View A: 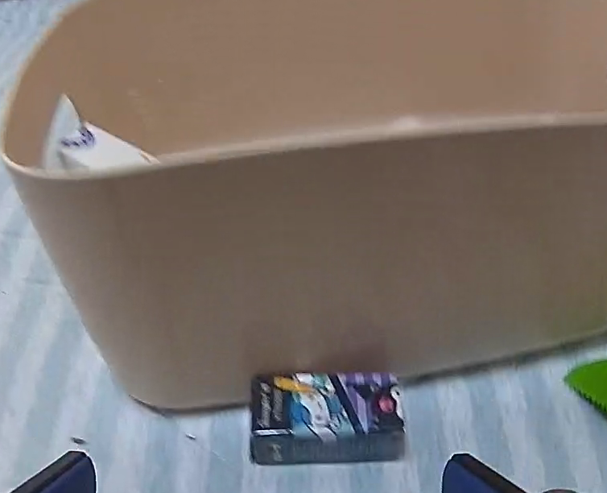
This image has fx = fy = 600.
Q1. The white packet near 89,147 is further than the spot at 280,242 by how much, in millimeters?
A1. approximately 83 mm

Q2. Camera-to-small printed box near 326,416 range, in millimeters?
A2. approximately 190 mm

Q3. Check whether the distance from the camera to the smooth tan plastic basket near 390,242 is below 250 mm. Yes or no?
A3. yes

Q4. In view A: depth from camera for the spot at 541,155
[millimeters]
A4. approximately 154 mm

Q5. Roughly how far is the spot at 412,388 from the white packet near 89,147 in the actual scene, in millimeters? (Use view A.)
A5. approximately 166 mm

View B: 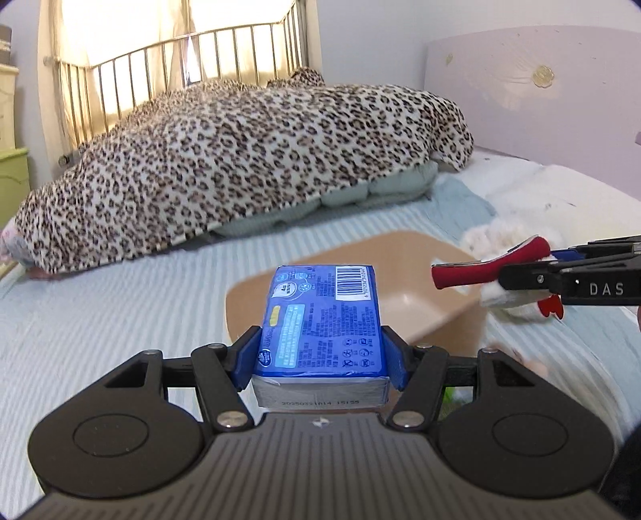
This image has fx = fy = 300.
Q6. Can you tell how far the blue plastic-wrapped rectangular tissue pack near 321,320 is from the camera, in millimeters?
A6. approximately 136 mm

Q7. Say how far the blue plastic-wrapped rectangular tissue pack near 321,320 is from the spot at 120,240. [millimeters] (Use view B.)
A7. approximately 747 mm

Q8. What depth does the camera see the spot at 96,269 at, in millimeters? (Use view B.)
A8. approximately 667 mm

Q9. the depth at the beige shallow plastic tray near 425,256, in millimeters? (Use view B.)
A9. approximately 434 mm

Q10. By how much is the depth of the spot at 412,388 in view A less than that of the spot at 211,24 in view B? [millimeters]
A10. 1188 mm

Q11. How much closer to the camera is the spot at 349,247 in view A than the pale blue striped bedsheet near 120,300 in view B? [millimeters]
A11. 370 mm

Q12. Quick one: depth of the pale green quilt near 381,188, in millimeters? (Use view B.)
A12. approximately 840 mm

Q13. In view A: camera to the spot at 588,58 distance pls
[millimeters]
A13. approximately 320 mm

